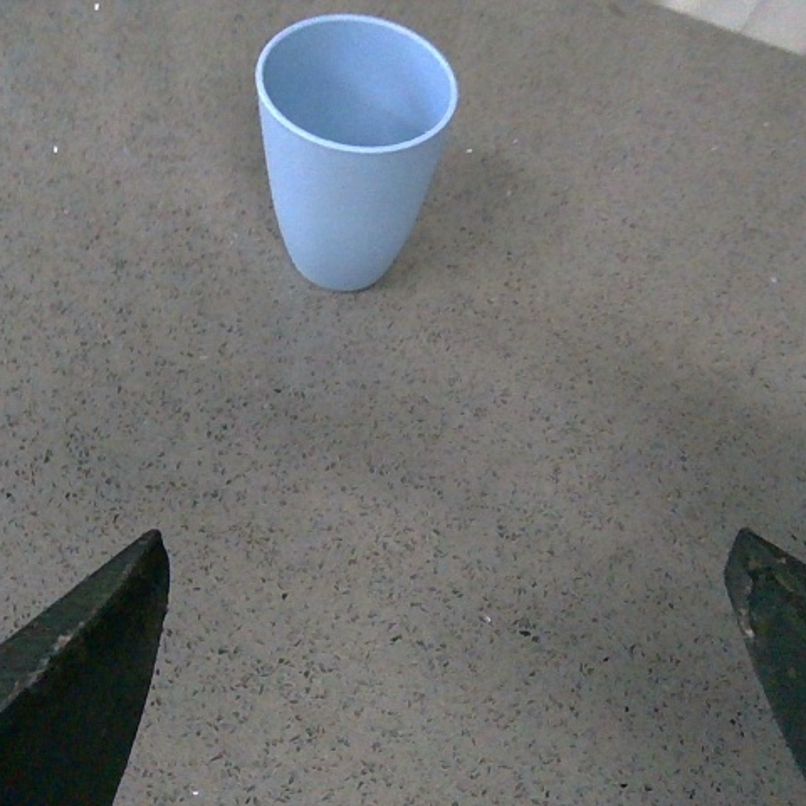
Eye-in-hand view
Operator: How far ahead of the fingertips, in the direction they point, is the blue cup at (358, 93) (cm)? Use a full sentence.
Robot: The along-axis distance from the fingertips to the blue cup at (358, 93) works out to 24.7 cm.
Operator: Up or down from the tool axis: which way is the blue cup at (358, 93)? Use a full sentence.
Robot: In the gripper's frame, pointing straight at the blue cup at (358, 93) requires the gripper to move up.
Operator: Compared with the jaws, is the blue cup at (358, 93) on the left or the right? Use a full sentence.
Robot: Horizontally, the blue cup at (358, 93) is offset from the gripper to the left.
